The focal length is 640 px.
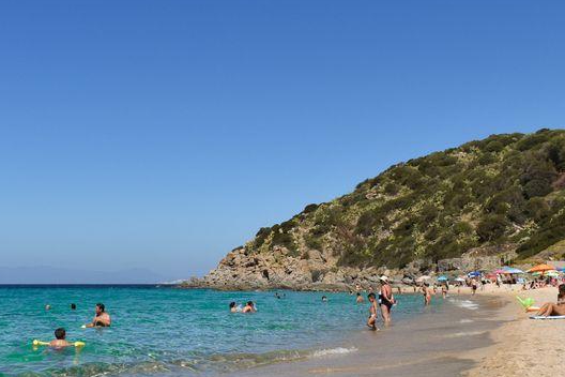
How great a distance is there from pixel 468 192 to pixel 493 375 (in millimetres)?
71894

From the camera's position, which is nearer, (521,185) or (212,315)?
(212,315)

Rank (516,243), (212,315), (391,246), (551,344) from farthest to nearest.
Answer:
(391,246) > (516,243) > (212,315) > (551,344)

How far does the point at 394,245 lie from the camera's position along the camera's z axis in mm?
77707

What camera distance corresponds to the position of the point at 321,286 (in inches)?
3010

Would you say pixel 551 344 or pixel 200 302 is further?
pixel 200 302

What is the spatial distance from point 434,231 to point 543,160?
50.3ft

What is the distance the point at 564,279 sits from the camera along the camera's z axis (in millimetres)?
48746

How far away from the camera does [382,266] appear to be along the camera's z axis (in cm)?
7660

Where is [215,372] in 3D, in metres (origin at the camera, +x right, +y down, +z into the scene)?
(-1.49, 4.05, 13.83)

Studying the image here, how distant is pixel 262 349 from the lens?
1786 cm

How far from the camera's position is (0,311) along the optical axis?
4057cm

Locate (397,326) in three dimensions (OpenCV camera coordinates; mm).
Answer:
(4586, 5637, 26737)

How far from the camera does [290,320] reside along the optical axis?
99.1ft

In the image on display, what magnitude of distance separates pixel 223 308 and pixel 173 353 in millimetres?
26687

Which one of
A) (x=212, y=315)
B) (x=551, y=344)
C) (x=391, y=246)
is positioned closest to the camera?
(x=551, y=344)

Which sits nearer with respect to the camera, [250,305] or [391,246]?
[250,305]

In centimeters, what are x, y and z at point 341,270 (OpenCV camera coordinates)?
(712, 1026, 8075)

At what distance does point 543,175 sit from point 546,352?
65619 millimetres

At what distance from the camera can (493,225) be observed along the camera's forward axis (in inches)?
2764

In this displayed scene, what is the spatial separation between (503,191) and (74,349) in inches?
2600

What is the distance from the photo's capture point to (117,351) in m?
16.6

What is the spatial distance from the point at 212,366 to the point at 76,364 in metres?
3.16
